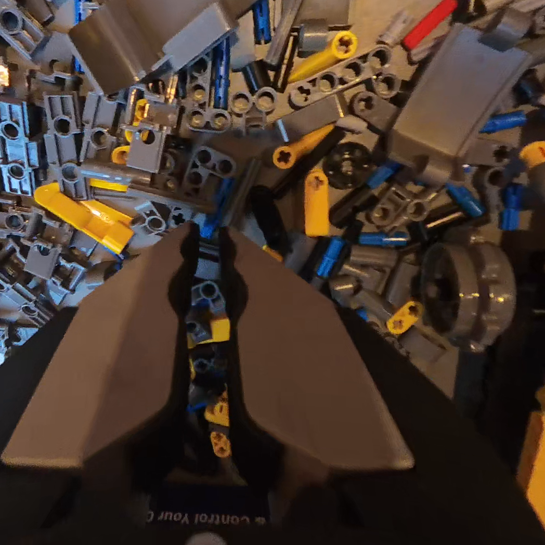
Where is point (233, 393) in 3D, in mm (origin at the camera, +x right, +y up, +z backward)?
(-8, -22, -76)

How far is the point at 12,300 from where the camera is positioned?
16.9cm

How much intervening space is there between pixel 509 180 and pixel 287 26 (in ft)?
0.288

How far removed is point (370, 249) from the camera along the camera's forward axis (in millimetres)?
156

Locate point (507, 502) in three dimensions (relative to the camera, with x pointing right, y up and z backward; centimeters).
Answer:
(3.2, -3.2, -6.6)

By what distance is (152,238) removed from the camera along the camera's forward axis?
0.158m

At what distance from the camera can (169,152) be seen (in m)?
0.140

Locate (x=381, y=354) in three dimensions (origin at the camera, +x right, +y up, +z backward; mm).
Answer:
(20, -16, -88)

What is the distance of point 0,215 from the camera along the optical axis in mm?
146

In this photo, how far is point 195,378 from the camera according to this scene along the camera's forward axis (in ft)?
0.592

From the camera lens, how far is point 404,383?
82 millimetres

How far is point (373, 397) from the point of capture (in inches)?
3.08

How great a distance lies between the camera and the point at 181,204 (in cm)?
14.1
